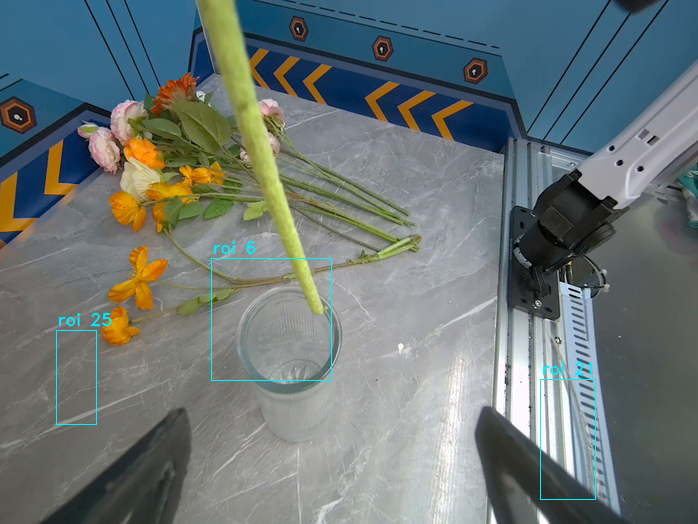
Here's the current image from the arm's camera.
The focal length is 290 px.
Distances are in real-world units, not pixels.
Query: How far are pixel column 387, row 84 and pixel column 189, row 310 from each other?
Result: Best guess: 61.3 cm.
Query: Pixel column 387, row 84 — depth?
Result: 67.7 cm.
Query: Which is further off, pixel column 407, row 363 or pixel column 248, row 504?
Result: I think pixel column 407, row 363.
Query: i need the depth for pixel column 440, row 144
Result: Estimated at 64.1 cm.
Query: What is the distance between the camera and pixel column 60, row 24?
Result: 42.1 cm, roughly.
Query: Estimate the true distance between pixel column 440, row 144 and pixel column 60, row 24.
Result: They're about 68.4 cm apart.
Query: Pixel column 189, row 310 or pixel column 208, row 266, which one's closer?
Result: Pixel column 189, row 310 is closer.
